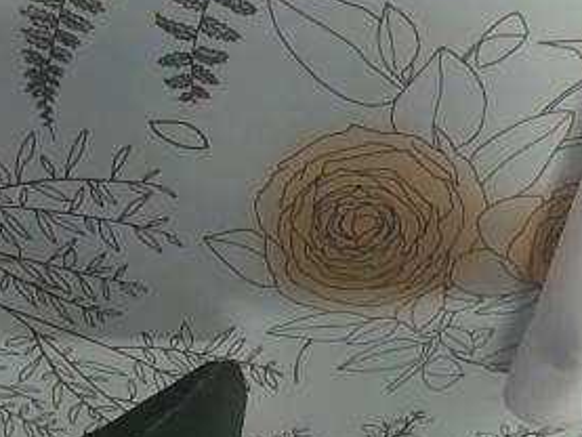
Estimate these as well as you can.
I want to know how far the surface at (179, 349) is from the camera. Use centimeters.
The depth is 16.5 centimeters.
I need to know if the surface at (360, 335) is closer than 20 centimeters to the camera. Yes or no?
Yes.
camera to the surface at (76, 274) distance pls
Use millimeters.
Roughly 154 millimeters.
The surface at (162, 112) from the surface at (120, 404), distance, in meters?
The distance is about 0.069 meters.
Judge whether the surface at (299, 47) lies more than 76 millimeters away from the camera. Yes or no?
Yes.
